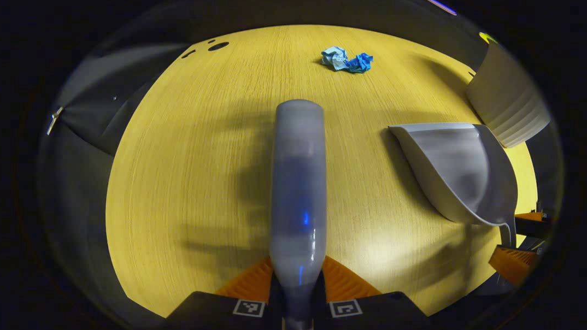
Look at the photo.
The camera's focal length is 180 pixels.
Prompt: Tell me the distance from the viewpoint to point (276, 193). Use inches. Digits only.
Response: 4.3

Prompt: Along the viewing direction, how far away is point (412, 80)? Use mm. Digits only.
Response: 205

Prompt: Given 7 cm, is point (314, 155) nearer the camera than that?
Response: no

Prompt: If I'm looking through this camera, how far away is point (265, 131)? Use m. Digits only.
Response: 0.178

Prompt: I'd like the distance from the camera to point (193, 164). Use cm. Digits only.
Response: 16.8

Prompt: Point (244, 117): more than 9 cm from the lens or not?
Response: yes

